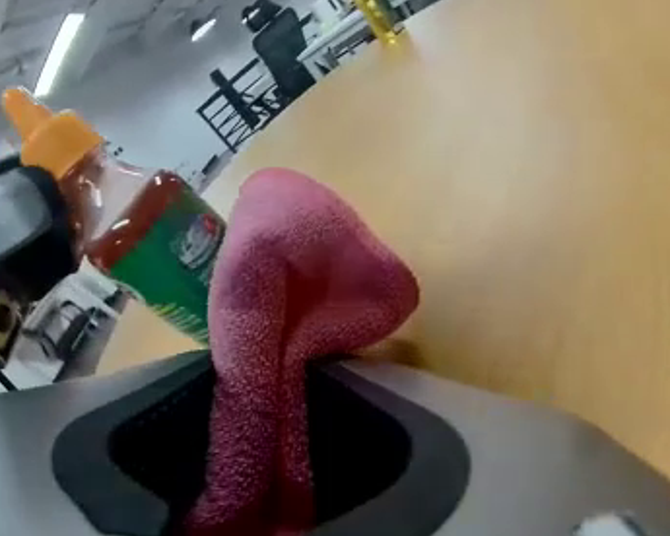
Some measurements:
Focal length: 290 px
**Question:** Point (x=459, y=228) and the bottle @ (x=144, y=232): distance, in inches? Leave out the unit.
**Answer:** 5.7

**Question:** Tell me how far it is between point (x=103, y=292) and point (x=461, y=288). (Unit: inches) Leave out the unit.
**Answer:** 158.5

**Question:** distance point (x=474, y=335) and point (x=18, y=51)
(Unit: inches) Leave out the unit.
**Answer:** 168.9

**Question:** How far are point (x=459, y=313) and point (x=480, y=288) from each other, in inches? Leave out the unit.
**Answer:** 0.6

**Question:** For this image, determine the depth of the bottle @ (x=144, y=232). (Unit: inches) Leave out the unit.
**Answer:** 3.5

